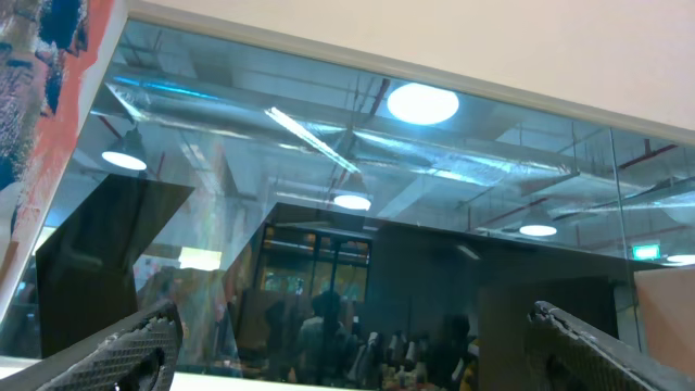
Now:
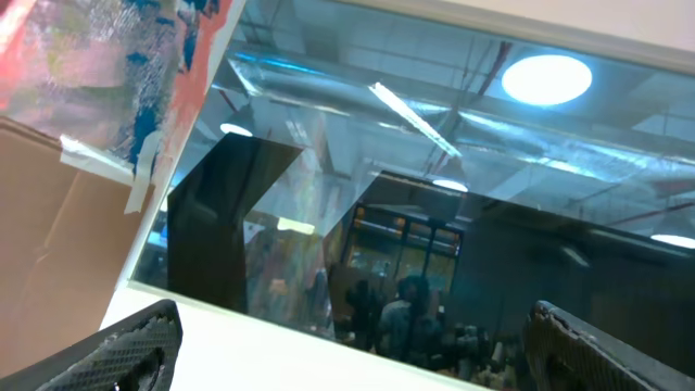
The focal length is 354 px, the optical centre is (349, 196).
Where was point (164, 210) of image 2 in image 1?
[32, 267]
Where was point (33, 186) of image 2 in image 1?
out of view
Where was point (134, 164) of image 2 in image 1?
out of view
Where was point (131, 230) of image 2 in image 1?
out of view
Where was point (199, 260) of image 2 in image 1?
[82, 317]
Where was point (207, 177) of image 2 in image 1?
[87, 225]
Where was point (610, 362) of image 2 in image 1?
on the gripper
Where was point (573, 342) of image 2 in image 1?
on the gripper
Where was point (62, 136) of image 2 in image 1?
out of view
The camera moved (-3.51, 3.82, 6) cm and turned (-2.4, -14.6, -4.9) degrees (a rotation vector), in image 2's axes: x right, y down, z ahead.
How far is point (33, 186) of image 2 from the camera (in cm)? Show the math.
Same point in image 1: out of view, so can't triangulate
Estimated depth ~ 56.2 cm
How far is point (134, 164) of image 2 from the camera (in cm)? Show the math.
Same point in image 1: out of view, so can't triangulate
Estimated depth ~ 76.9 cm
